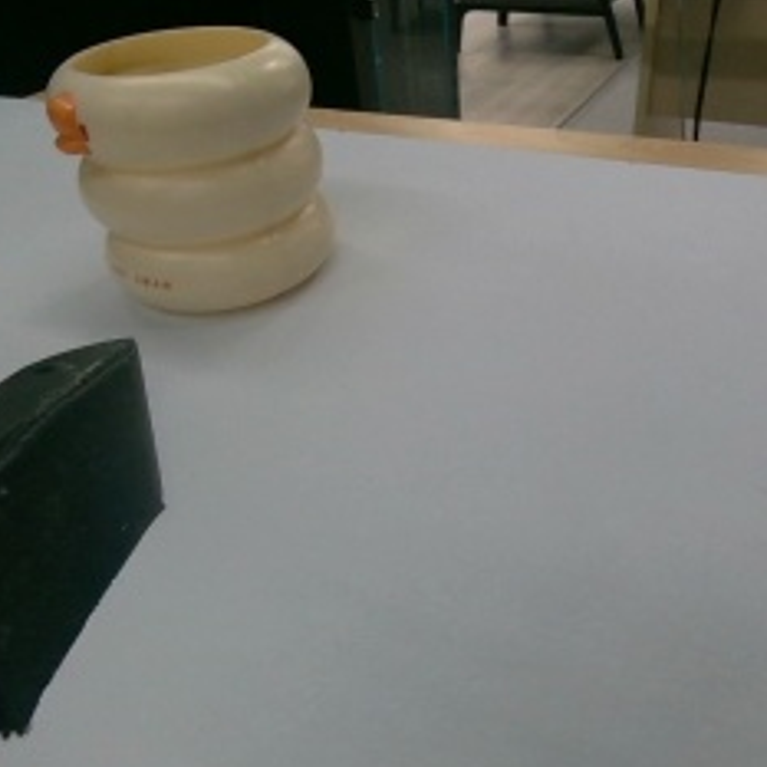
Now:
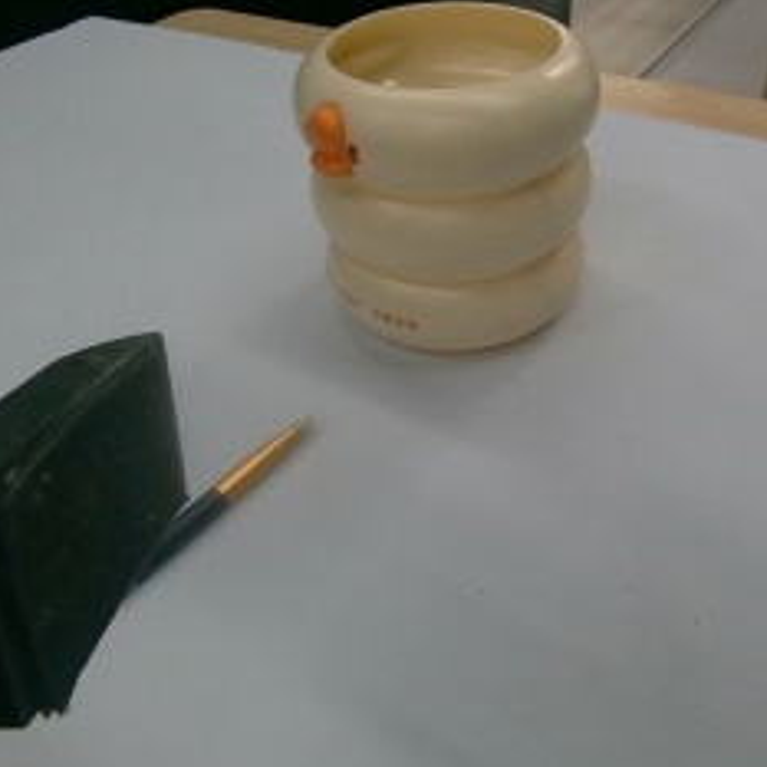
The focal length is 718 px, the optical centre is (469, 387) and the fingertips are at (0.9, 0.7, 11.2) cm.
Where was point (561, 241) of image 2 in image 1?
[297, 207]
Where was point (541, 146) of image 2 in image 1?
[260, 119]
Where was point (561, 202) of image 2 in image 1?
[291, 171]
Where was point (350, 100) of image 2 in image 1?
[85, 89]
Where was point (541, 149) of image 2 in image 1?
[260, 122]
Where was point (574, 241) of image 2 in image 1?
[311, 208]
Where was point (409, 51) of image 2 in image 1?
[166, 67]
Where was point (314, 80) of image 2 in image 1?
[58, 80]
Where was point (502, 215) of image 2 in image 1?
[232, 180]
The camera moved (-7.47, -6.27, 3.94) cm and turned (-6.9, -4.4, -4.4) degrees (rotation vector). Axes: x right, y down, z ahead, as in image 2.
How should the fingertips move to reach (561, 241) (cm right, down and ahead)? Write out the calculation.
In image 1: (297, 207)
Lens distortion: small
Corrected for the turn = (297, 207) rotated by (6.9, 4.4, 4.4) degrees = (367, 104)
Disparity in x = 367 - 561 = -194 px
Pixels from centre = 367 - 469 = -102 px
Depth = (focal length * move right - pixels from centre * move ahead) / disparity = (718 * (-7.47) - (-102) * 3.94) / (-194) = (-5363.46 - (-401.88)) / (-194) = -4961.58 / (-194) = 25.6 cm
Right of the camera = (x - centre x) * depth / focal length = (561 - 469) * 25.6 / 718 = 3.3 cm
Down from the camera = (y - centre y) * depth / focal length = (241 - 387) * 25.6 / 718 = -5.2 cm
From the fingertips = (right, down, depth) - fingertips = (3.3, -5.2, 25.6) - (0.9, 0.7, 11.2) = (2.4, -5.9, 14.4) cm
If I closed now, would that point be between the fingertips? no
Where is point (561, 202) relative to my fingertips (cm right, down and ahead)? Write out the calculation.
In image 1: (291, 171)
Lens distortion: small
Corrected for the turn = (291, 171) rotated by (6.9, 4.4, 4.4) degrees = (363, 65)
Disparity in x = 363 - 561 = -198 px
Pixels from centre = 363 - 469 = -106 px
Depth = (focal length * move right - pixels from centre * move ahead) / disparity = (718 * (-7.47) - (-106) * 3.94) / (-198) = (-5363.46 - (-417.64)) / (-198) = -4945.82 / (-198) = 25.0 cm
Right of the camera = (x - centre x) * depth / focal length = (561 - 469) * 25.0 / 718 = 3.2 cm
Down from the camera = (y - centre y) * depth / focal length = (202 - 387) * 25.0 / 718 = -6.4 cm
From the fingertips = (right, down, depth) - fingertips = (3.2, -6.4, 25.0) - (0.9, 0.7, 11.2) = (2.3, -7.1, 13.8) cm
If I closed now, would that point be between the fingertips? no
